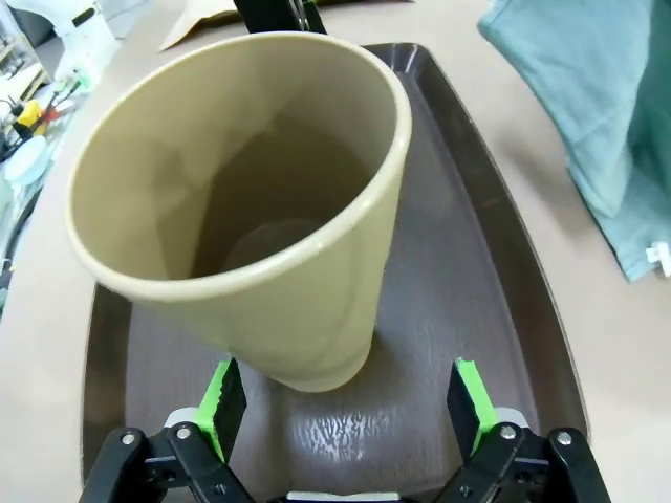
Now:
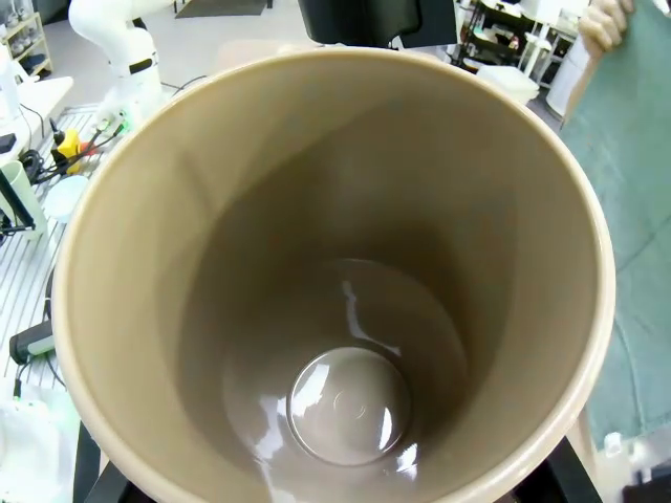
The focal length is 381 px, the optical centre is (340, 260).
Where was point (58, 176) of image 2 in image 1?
[21, 145]
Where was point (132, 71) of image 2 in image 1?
[76, 24]
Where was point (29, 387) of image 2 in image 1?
out of view
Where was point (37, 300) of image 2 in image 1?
[0, 265]
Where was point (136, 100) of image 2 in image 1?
[87, 52]
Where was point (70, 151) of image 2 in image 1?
[31, 119]
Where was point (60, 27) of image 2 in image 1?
[53, 44]
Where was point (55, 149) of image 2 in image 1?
[15, 121]
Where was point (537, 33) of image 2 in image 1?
out of view
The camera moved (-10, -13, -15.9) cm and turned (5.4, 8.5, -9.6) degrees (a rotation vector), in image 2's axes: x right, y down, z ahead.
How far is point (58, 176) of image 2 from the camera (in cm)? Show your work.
In image 1: (21, 145)
Lens distortion: too large to triangulate
Estimated depth ≈ 70.5 cm
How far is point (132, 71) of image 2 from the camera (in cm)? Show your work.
In image 1: (76, 24)
Lens distortion: too large to triangulate
Estimated depth ≈ 68.3 cm
